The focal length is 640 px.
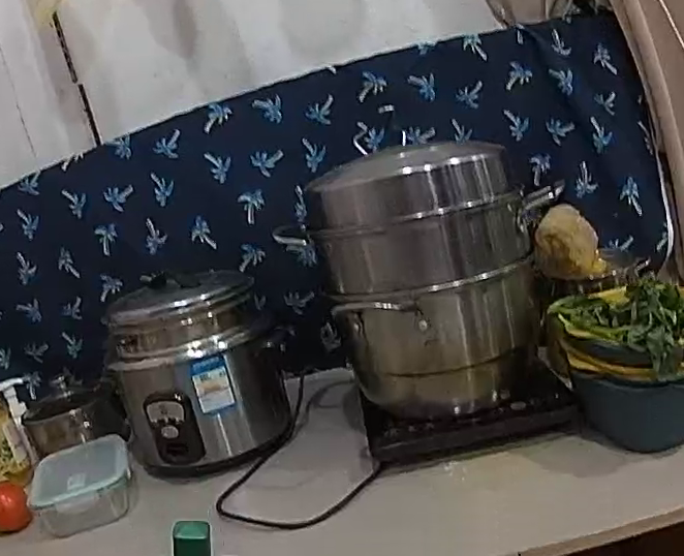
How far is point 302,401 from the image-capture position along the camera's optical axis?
3.555ft

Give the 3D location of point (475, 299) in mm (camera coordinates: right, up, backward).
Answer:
(158, -20, -748)

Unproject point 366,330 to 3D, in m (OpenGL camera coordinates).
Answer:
(0.030, -0.063, -0.790)

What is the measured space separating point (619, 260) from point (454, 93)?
381 millimetres

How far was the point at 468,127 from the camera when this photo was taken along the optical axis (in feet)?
3.540

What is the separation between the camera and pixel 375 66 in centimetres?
105.2

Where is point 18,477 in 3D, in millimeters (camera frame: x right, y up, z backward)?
(-541, -325, -938)

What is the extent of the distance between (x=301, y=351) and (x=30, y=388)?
0.529m

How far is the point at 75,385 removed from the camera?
1.046 meters

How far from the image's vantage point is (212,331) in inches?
33.73

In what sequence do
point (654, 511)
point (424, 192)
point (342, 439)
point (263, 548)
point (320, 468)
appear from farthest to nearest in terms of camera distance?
point (342, 439)
point (320, 468)
point (424, 192)
point (263, 548)
point (654, 511)

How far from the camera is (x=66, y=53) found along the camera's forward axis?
1128 mm

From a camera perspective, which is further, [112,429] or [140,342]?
[112,429]

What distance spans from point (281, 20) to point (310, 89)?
205 millimetres

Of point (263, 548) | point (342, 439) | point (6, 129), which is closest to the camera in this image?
point (263, 548)

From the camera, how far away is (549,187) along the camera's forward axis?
106.5 cm

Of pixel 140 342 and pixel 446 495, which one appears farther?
pixel 140 342

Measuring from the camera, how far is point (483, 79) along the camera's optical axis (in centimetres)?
106.7

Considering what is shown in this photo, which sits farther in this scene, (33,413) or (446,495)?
(33,413)

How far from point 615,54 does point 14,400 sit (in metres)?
1.254

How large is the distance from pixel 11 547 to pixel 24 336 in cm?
49.5

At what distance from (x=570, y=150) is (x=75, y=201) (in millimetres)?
857

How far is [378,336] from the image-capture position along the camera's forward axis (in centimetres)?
78.1
